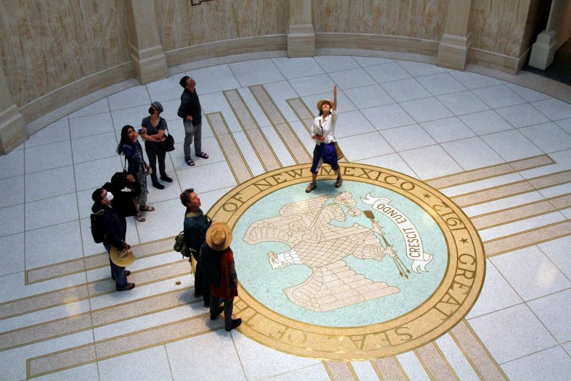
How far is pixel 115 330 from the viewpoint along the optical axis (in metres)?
5.95

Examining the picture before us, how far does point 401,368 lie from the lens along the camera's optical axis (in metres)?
5.52

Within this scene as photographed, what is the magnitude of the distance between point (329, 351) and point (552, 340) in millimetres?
2207

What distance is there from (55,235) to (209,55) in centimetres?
513

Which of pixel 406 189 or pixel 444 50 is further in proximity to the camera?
pixel 444 50

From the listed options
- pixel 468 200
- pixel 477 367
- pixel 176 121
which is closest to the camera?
pixel 477 367

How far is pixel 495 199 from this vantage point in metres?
7.55

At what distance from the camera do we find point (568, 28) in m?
11.0

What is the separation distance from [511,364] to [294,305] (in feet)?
7.22

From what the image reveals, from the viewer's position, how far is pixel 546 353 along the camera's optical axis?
18.4 feet

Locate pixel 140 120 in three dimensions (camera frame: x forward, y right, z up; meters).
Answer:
(9.33, -2.33, 1.13)

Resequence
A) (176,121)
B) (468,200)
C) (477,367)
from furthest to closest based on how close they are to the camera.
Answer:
(176,121) → (468,200) → (477,367)

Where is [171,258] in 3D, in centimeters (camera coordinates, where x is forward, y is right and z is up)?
(679, -133, -80)

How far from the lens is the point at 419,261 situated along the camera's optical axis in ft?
21.8

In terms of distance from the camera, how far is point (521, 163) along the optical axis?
322 inches

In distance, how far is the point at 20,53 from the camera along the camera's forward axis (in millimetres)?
8742

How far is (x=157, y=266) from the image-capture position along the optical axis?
21.9 feet

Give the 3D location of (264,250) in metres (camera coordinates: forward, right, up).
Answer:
(6.84, -0.25, -0.71)

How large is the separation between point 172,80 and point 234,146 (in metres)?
2.49

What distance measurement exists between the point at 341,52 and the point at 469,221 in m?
5.12

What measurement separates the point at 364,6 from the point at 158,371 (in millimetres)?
7836

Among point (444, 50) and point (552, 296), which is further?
point (444, 50)

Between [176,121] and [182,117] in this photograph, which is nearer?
[182,117]
